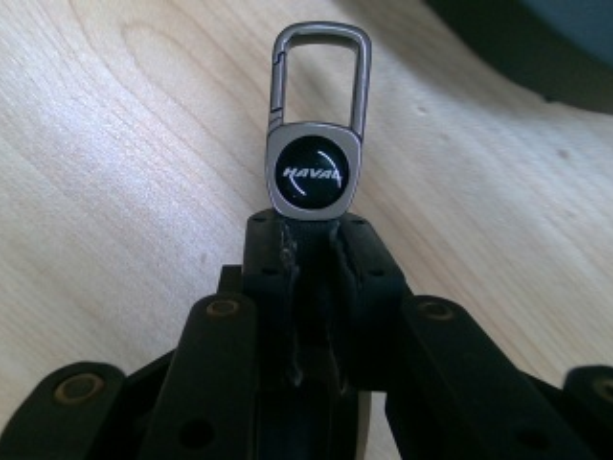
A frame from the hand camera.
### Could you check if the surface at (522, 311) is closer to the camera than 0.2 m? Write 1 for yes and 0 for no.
1

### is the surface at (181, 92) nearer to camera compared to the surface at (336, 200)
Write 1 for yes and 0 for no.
0

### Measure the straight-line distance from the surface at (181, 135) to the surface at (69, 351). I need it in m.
about 0.079 m

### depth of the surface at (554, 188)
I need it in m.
about 0.121 m

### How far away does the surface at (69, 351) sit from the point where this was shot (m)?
about 0.128 m

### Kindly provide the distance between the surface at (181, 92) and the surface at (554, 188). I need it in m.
about 0.107 m

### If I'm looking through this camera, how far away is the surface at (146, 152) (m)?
about 0.115 m

